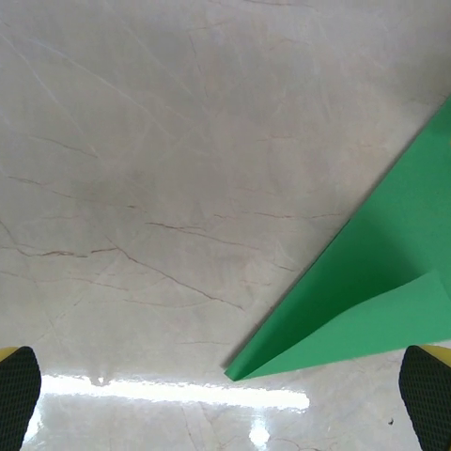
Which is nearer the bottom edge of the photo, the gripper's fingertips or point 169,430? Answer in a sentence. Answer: Point 169,430 is closer to the bottom edge than the gripper's fingertips.
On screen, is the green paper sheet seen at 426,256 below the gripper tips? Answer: No.
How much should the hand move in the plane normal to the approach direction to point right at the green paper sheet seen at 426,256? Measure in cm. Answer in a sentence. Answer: Move the gripper 11 centimetres to the right and 2 centimetres down.
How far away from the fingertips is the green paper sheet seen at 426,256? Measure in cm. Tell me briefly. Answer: About 14 centimetres.
